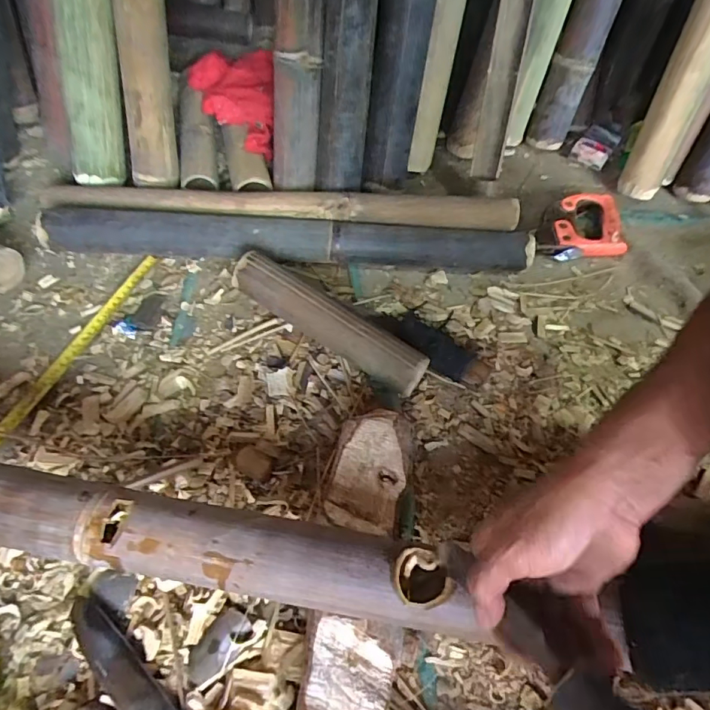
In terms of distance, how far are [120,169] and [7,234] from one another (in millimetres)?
177

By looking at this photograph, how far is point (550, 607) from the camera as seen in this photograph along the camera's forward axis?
1.050 ft

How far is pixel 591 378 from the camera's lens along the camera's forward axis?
603 millimetres

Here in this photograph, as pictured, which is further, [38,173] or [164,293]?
[38,173]

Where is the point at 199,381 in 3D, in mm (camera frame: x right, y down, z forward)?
(-184, 31, 566)

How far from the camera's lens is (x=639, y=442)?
300 mm

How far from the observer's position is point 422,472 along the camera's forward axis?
0.53 meters

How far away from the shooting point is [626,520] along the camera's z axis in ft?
0.96

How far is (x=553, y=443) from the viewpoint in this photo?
1.807 feet

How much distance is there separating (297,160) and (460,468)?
46.2cm

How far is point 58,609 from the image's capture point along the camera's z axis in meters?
0.44

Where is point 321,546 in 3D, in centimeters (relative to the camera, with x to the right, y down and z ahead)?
(-2.7, 15.3, 38.3)

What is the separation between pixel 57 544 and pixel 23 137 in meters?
0.69

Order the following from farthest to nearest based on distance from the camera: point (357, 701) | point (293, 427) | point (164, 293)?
point (164, 293)
point (293, 427)
point (357, 701)

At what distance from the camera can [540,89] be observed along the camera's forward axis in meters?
0.78

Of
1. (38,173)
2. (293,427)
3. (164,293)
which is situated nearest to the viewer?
(293,427)

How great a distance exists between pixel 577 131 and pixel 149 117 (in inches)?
28.15

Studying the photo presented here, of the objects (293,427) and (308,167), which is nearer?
(293,427)

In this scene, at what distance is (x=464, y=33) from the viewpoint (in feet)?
2.32

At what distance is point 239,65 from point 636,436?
77.0 cm

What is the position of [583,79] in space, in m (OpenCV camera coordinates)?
(0.356, -0.430, 0.746)

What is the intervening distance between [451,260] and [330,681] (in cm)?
49.8

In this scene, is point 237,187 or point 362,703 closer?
point 362,703
